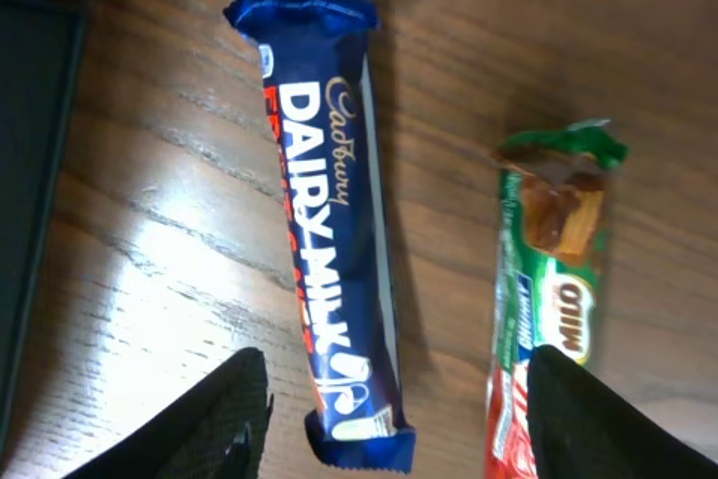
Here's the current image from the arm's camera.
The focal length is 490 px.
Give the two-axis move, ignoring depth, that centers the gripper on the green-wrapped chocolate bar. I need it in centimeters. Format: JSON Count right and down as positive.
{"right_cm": 4.6, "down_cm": -2.7}

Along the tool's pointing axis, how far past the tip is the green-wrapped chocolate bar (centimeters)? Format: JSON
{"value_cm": 5.4}

